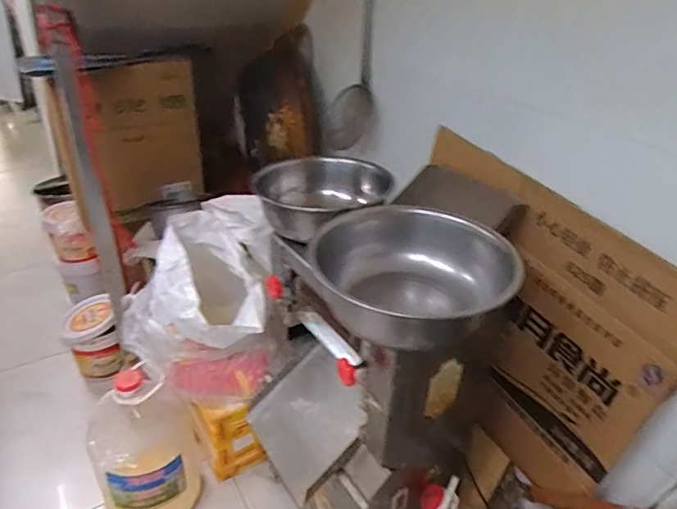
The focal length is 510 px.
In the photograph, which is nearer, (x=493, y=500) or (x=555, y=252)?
(x=555, y=252)

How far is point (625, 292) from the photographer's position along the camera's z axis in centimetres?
94.4

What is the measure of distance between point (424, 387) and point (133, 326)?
2.524ft

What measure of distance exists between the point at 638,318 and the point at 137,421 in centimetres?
138.6

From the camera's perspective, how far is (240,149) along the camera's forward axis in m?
2.111

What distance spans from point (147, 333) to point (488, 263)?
869mm

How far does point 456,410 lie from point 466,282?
19.43 inches

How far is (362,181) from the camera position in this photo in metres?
1.301

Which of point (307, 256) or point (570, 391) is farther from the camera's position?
point (570, 391)

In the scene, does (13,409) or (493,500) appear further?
(13,409)

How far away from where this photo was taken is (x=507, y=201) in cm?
111.6

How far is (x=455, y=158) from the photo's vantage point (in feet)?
4.045

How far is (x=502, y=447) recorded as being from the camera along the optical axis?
4.203 feet

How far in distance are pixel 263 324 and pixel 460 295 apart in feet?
1.773

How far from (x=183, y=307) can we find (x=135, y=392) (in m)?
0.277

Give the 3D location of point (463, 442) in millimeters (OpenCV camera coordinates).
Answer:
(326, 488, 1333)

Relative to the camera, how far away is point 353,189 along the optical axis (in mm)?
1307

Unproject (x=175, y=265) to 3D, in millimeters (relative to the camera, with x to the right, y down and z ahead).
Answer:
(-398, 27, 1250)

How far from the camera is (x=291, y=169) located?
4.073 ft

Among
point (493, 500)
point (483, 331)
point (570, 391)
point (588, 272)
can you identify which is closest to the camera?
point (588, 272)

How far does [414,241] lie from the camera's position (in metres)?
1.037

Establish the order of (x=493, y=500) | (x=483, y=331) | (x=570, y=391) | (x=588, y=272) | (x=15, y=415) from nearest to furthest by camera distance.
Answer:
1. (x=588, y=272)
2. (x=570, y=391)
3. (x=483, y=331)
4. (x=493, y=500)
5. (x=15, y=415)

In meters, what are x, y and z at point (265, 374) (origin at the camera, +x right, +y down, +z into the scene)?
(-0.200, 0.331, 1.408)
